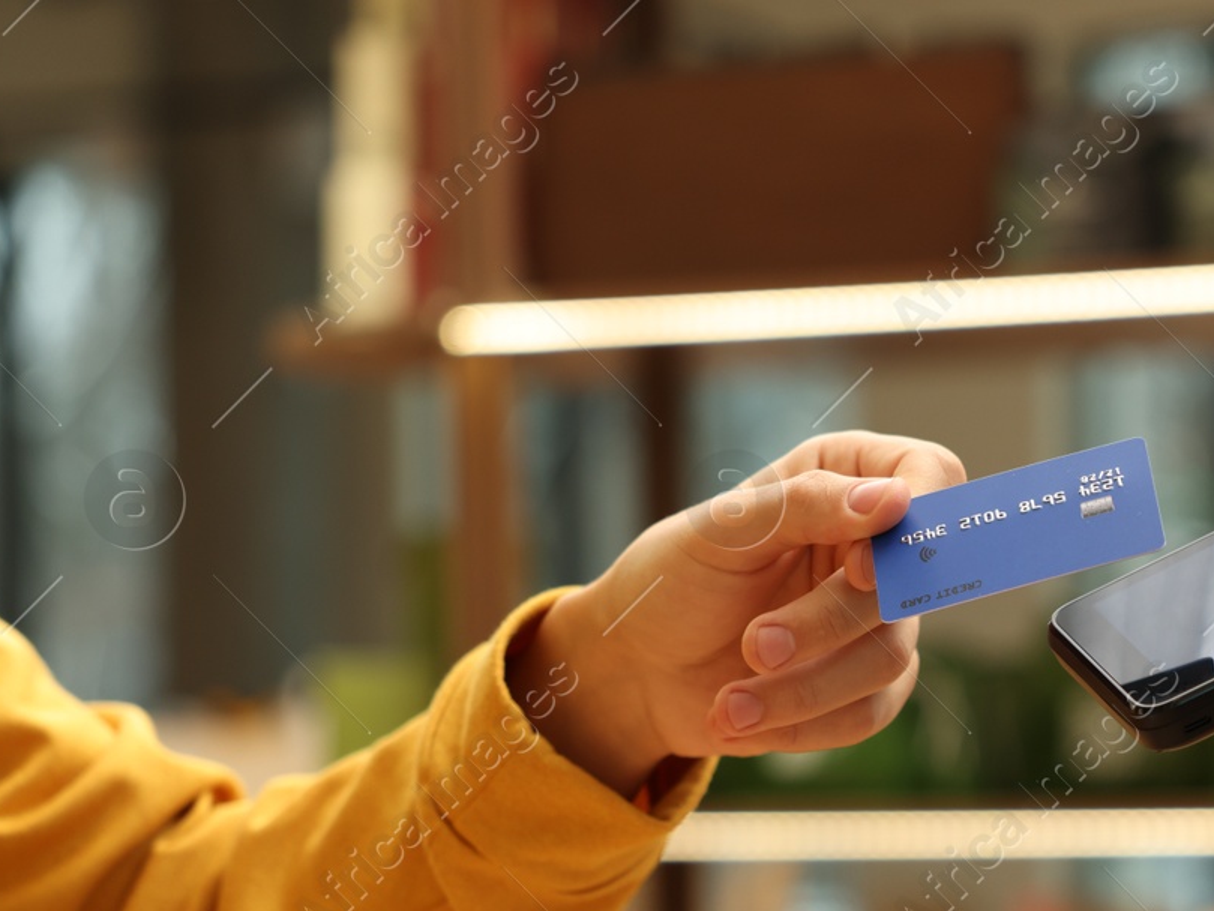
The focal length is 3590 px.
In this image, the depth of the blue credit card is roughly 1.13 m.
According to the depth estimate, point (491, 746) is 1.19 m from the camera.
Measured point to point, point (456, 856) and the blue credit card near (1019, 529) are 0.23 m apart.
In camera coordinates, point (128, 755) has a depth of 1.27 m.
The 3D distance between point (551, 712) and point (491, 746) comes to 0.04 m.
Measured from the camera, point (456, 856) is 1.20 m away.
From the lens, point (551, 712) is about 1.22 m away.
